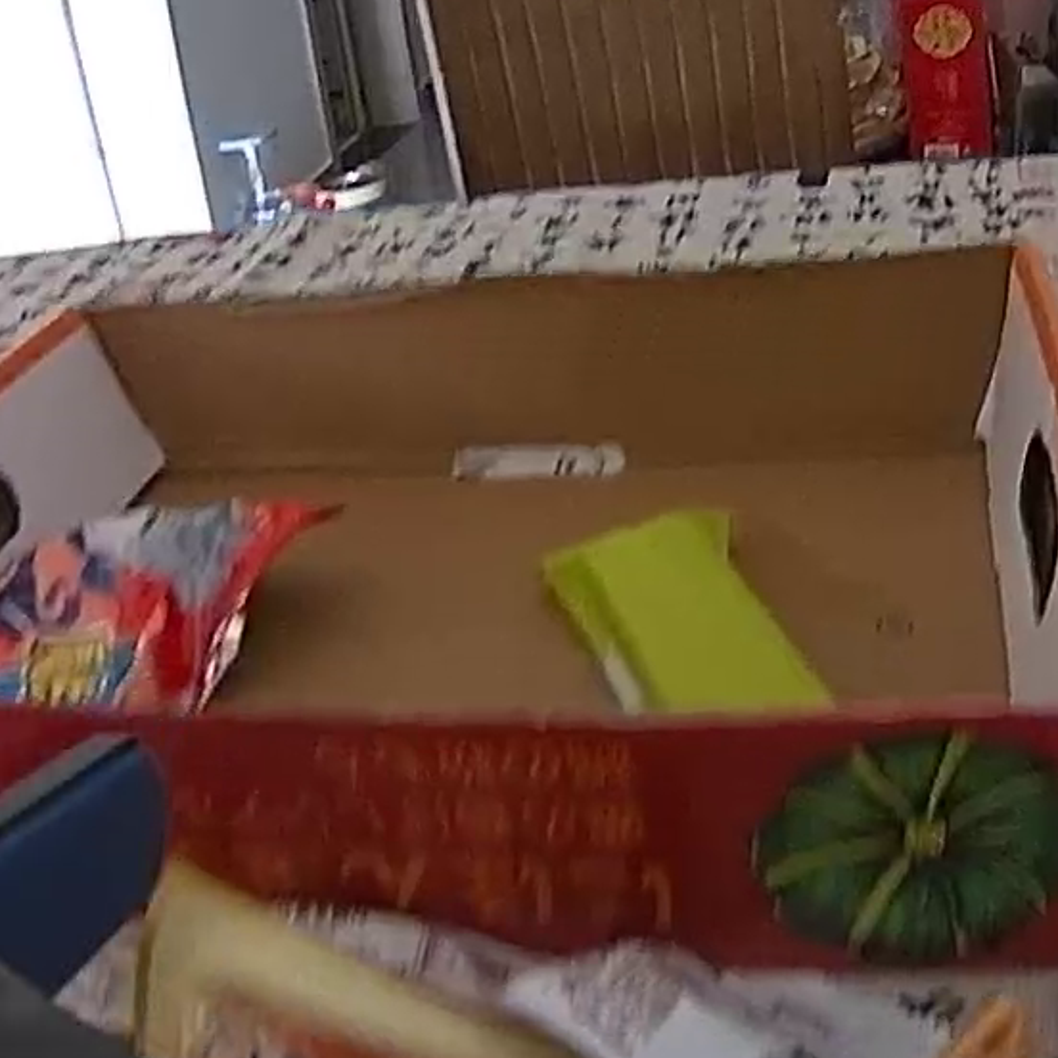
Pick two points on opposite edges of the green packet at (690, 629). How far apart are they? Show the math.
Actual size: about 4.3 cm
Opposite edges: (604, 680), (756, 591)
Apparent size = sqrt((756 - 604)^2 + (680 - 591)^2) = 176 px
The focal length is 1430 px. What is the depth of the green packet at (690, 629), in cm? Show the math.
Depth = focal length * actual size / apparent size = 1430 * 4.3 / 176 = 34.9 cm
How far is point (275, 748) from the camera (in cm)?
24.9
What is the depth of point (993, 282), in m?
0.42
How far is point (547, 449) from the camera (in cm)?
47.0
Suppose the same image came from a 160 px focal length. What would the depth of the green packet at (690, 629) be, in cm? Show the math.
Depth = focal length * actual size / apparent size = 160 * 4.3 / 176 = 3.9 cm
